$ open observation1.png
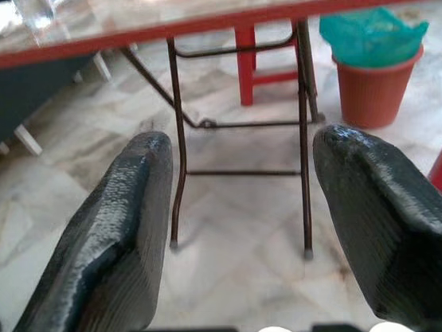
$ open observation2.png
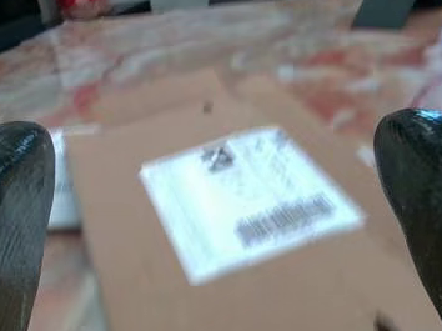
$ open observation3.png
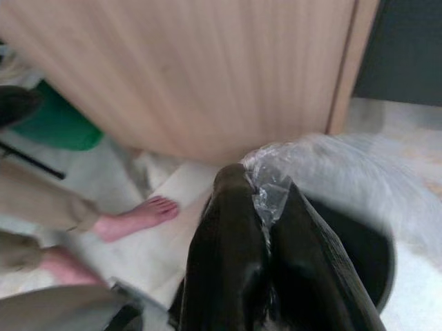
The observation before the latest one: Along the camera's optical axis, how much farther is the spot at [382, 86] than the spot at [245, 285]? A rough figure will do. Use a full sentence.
Depth-wise, the spot at [382, 86] exceeds the spot at [245, 285] by 0.21 m.

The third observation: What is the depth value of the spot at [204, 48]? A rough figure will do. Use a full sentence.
The camera is separated from the spot at [204, 48] by 0.32 m.

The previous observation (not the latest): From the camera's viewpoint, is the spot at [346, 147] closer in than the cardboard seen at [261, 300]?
No.

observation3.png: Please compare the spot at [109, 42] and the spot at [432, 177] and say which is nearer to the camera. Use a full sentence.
Looking at the spot at [109, 42] and the spot at [432, 177], what sits nearer the lens is the spot at [109, 42].

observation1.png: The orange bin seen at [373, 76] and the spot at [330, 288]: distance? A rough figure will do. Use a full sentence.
The real-world distance between the orange bin seen at [373, 76] and the spot at [330, 288] is approximately 0.63 m.

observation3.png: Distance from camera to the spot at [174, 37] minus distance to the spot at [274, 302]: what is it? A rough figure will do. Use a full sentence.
Along the optical axis, the spot at [174, 37] lies beyond the spot at [274, 302] by 0.26 m.

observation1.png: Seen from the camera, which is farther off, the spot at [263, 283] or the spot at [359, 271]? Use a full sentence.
Of the spot at [263, 283] and the spot at [359, 271], the more distant from the viewpoint is the spot at [263, 283].

